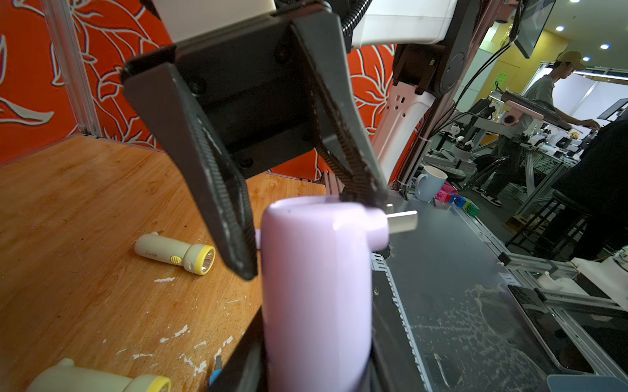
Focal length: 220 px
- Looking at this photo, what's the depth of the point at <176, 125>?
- 3.0 inches or so.
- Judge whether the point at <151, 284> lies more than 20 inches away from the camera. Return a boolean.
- false
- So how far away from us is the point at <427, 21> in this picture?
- The camera is 9.7 inches from the point at <427, 21>.
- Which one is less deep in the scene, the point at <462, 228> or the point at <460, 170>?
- Should be the point at <462, 228>.
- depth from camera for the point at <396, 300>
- 17.1 inches or so.
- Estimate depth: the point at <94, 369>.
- 10.0 inches from the camera.
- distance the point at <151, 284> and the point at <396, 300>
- Looks like 17.0 inches.
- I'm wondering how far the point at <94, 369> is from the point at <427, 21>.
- Estimated: 21.0 inches.
